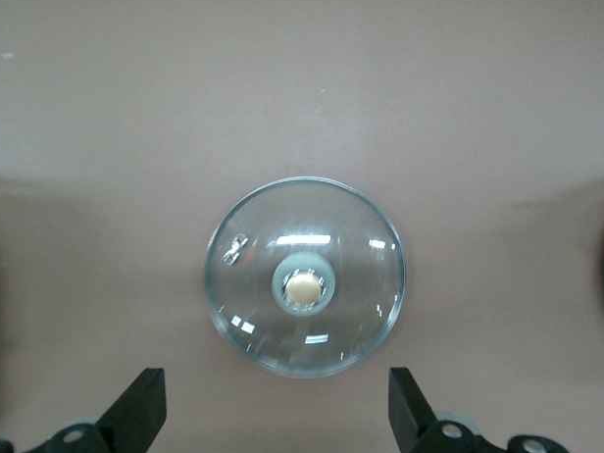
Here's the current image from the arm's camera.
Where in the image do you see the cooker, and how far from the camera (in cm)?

Not found.

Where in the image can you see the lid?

[307, 276]

